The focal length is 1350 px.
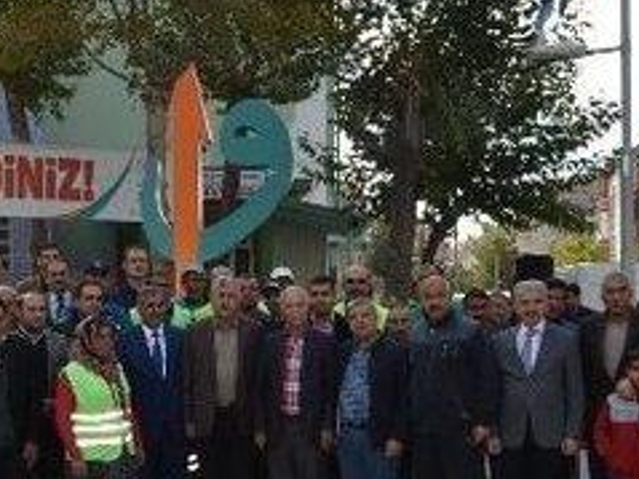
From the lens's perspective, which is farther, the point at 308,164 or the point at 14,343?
the point at 308,164

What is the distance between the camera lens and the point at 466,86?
20.5 metres

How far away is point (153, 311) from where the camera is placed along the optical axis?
31.5 feet

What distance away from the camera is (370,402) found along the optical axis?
9.24 metres

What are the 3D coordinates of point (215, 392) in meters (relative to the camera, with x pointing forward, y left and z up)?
(9.42, 0.73, -1.07)

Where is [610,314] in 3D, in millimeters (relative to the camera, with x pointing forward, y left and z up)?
(9273, -1977, -516)

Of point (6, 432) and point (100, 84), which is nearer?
point (6, 432)

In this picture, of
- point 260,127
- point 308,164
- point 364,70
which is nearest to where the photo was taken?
point 260,127

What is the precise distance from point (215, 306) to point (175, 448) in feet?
3.50

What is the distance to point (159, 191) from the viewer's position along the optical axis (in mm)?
13058

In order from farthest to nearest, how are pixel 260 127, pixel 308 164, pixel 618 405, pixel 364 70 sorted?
pixel 308 164
pixel 364 70
pixel 260 127
pixel 618 405

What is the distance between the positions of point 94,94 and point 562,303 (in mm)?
24212

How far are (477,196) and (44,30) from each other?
311 inches

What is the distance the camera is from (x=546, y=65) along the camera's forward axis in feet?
70.5

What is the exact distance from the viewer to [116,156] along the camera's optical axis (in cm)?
1342

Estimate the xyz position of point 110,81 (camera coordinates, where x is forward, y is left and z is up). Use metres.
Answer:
(33.21, 5.11, 3.83)

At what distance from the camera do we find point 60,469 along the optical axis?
30.6ft

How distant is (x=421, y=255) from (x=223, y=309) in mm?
15226

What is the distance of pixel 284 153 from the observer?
12.5m

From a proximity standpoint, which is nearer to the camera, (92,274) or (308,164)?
(92,274)

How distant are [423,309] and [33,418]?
2.77 m

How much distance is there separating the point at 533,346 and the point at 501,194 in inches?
513

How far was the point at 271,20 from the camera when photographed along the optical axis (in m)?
17.0
